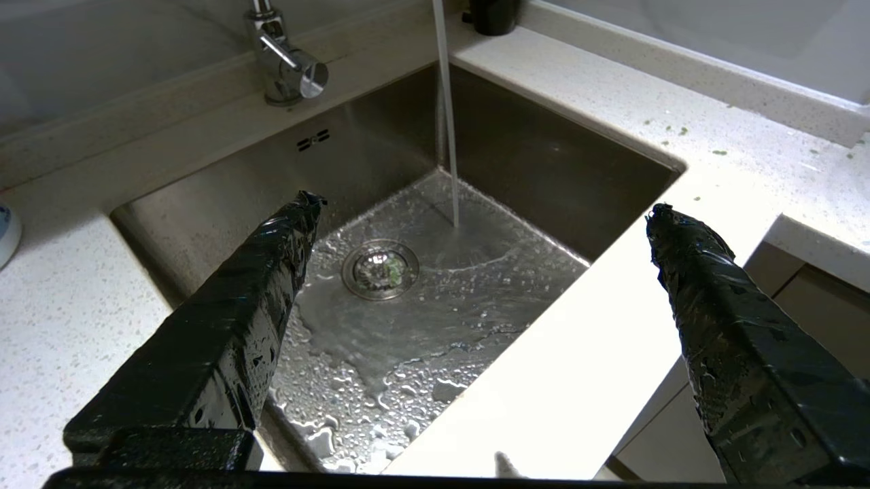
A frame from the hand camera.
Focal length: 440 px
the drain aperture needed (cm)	11.9
